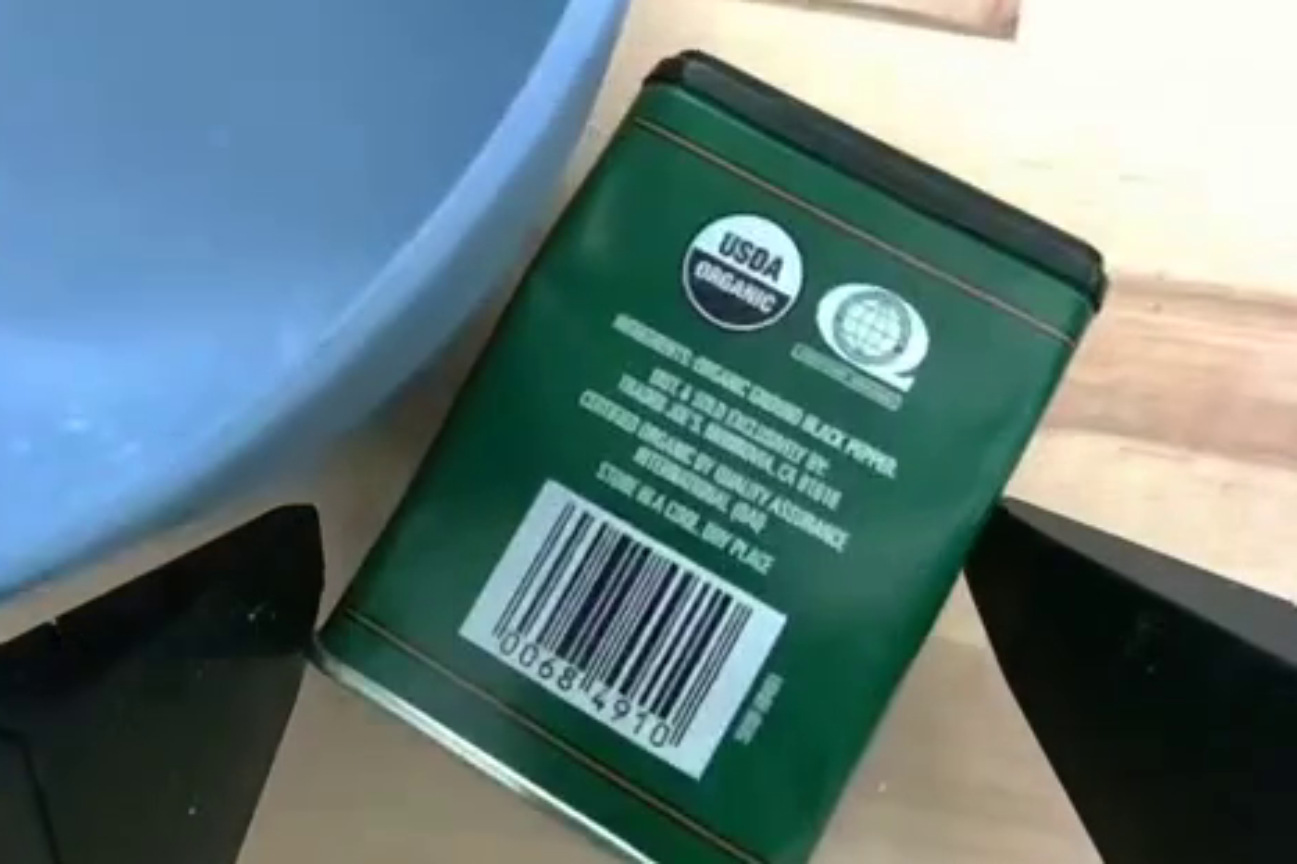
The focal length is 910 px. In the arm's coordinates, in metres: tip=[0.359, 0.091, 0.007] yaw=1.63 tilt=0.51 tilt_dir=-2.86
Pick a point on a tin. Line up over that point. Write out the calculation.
Tin: at (712, 512)
Spot straight below the gripper: (669, 549)
Error right in the image ≈ 0.005 m
Error up in the image ≈ 0.004 m
Image right, in the arm's axes = (cos(yaw), sin(yaw)) = (cos(1.63), sin(1.63)) = (-0.059, 0.998)
Image up, in the arm's axes = (-sin(yaw), cos(yaw)) = (-0.998, -0.059)
Move = error right * image right + error up * image up = 0.005 * (-0.059, 0.998) + 0.004 * (-0.998, -0.059) = (-0.004, 0.005) m
Goal = tip + move = (0.359, 0.091) + (-0.004, 0.005) = (0.355, 0.096) m
Distance to move = sqrt((-0.004)^2 + 0.005^2) = 0.006 m
Already lined up (within 0.02 m)? 0.006 < 0.02, so yes
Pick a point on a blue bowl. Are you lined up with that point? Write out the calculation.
Blue bowl: at (115, 209)
Spot straight below the gripper: (669, 549)
Error right in the image ≈ -0.077 m
Error up in the image ≈ 0.047 m
Image right, in the arm's axes = (cos(yaw), sin(yaw)) = (cos(1.63), sin(1.63)) = (-0.059, 0.998)
Image up, in the arm's axes = (-sin(yaw), cos(yaw)) = (-0.998, -0.059)
Move = error right * image right + error up * image up = -0.077 * (-0.059, 0.998) + 0.047 * (-0.998, -0.059) = (-0.042, -0.080) m
Goal = tip + move = (0.359, 0.091) + (-0.042, -0.080) = (0.317, 0.011) m
Distance to move = sqrt((-0.042)^2 + (-0.080)^2) = 0.090 m
Lined up (within 0.02 m)? 0.090 >= 0.02, so no
